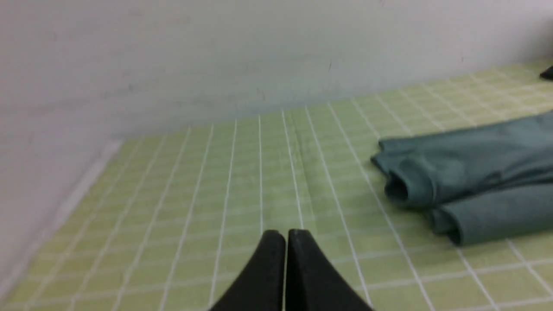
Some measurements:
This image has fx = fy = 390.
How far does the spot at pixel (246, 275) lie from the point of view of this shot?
8.8 cm

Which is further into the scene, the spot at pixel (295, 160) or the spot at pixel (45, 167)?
the spot at pixel (45, 167)

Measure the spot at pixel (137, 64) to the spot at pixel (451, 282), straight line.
63.1 cm

